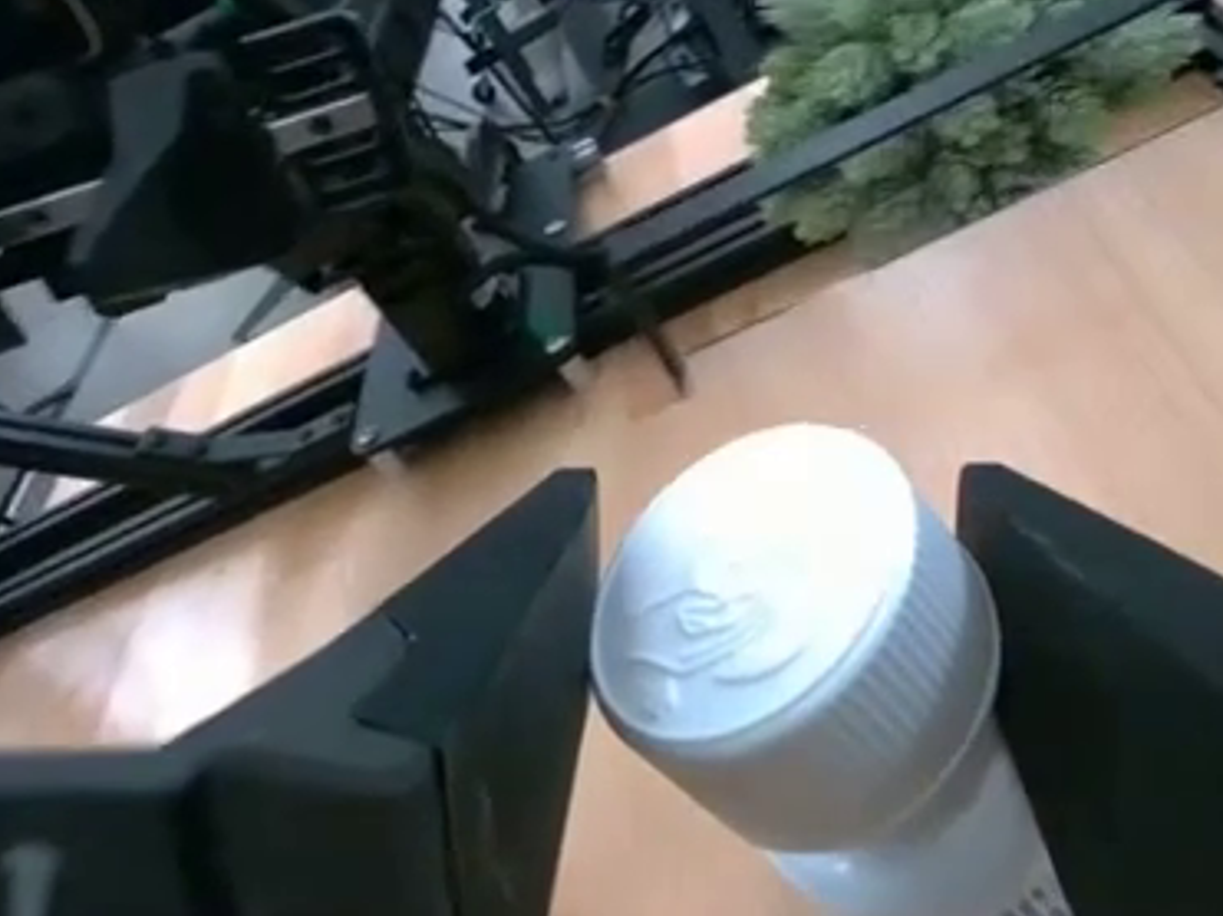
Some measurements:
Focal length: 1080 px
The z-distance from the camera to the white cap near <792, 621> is 82 mm.
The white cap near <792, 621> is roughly 32 mm across.
